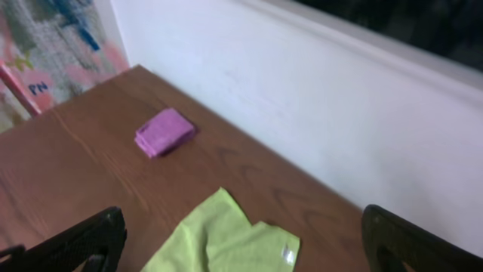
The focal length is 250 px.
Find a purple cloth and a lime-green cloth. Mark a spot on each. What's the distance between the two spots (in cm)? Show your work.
Purple cloth: pixel (167, 131), depth ~ 71.1 cm
Lime-green cloth: pixel (215, 242), depth ~ 55.8 cm
Gap in the image plane ~ 30.0 cm
Depth gap = 71.1 - 55.8 = 15.3 cm
Distance = sqrt(gap in the image plane**2 + depth gap**2) = sqrt(30.0**2 + 15.3**2) = 33.7 cm
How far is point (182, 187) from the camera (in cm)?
64.3
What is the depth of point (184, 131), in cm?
71.0
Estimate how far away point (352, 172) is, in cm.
60.7
